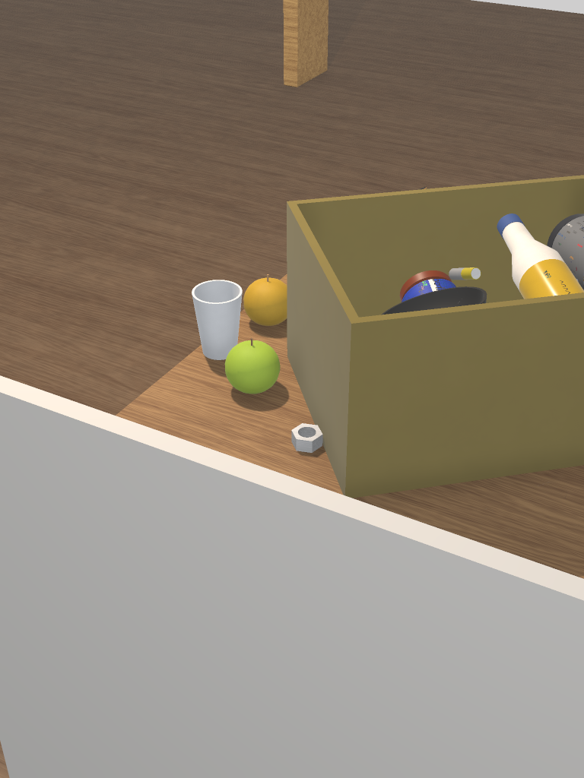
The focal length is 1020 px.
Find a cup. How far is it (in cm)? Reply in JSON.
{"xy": [217, 316], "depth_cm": 129.6}
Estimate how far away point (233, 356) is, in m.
1.246
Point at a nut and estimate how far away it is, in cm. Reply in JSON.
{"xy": [306, 438], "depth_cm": 116.9}
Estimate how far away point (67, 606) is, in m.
1.000
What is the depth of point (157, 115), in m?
3.997
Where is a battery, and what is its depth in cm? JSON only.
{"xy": [464, 273], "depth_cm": 120.4}
